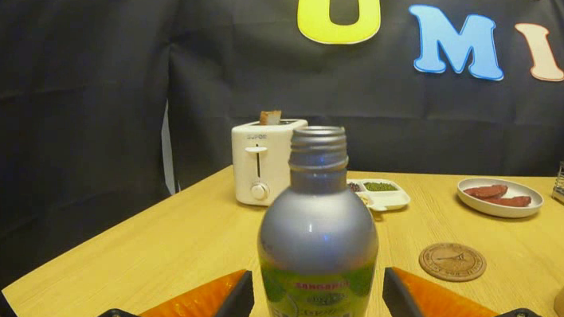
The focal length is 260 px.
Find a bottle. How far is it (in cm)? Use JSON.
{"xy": [317, 244], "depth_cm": 10.0}
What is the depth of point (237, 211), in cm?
39.7
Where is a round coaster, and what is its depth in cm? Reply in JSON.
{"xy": [452, 262], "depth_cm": 25.9}
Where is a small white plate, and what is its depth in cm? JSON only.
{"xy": [498, 210], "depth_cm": 36.2}
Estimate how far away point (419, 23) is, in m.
0.663
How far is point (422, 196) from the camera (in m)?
0.487
